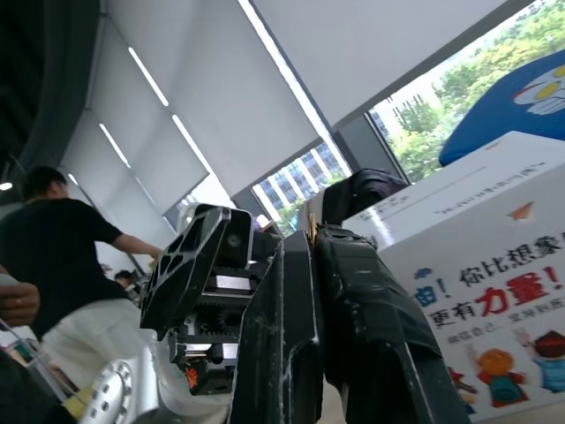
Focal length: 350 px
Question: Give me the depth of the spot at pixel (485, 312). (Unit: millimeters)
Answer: approx. 214 millimeters

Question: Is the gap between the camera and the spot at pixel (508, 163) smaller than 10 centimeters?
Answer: no

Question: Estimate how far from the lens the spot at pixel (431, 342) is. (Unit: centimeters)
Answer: approx. 5.9 centimeters

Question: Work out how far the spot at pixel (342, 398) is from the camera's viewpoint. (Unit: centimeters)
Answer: approx. 6.4 centimeters

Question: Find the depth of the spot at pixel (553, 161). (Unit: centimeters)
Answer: approx. 19.2 centimeters

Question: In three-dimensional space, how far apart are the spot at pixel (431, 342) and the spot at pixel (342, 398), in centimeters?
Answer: approx. 1.9 centimeters

